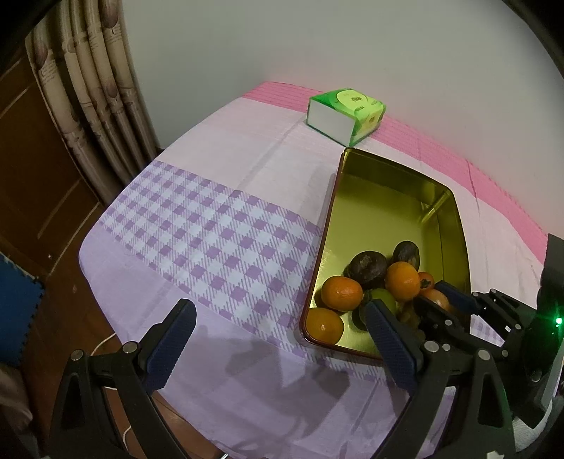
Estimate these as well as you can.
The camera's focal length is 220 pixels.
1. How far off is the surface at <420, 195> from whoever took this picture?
Somewhere near 26.6 centimetres.
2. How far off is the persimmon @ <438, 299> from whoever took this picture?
Somewhere near 16.1 centimetres.
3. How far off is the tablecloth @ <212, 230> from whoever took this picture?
Somewhere near 23.5 centimetres.
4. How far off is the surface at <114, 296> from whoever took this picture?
Somewhere near 18.6 centimetres.
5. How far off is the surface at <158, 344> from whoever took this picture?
Somewhere near 6.8 centimetres.
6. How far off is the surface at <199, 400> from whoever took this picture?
Somewhere near 14.7 centimetres.
